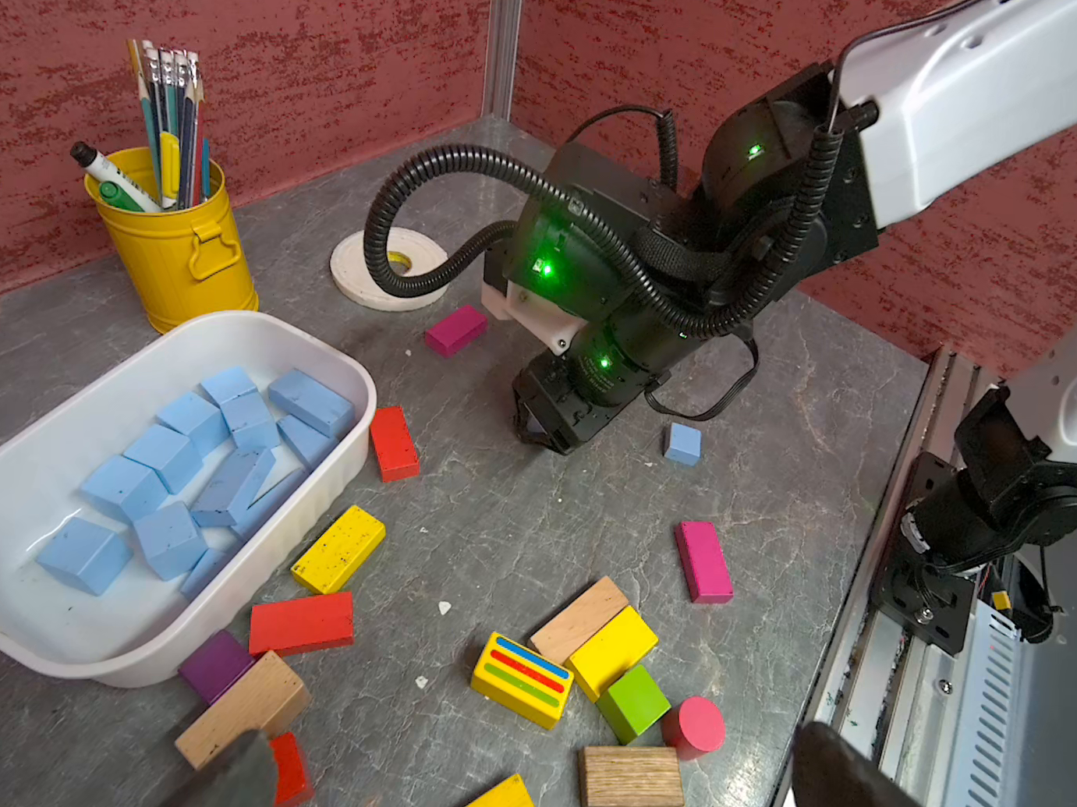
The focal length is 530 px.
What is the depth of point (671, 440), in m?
0.47
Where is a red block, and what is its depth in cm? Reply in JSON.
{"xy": [302, 624], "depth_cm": 33.2}
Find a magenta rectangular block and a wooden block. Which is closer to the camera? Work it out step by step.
Magenta rectangular block: pixel (707, 576), depth ≈ 40.0 cm
Wooden block: pixel (266, 699), depth ≈ 29.2 cm
Compare the depths: 29.2 < 40.0
Answer: wooden block
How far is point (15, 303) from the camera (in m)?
0.46
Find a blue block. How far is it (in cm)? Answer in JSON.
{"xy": [89, 553], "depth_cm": 31.9}
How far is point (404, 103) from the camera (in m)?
0.71
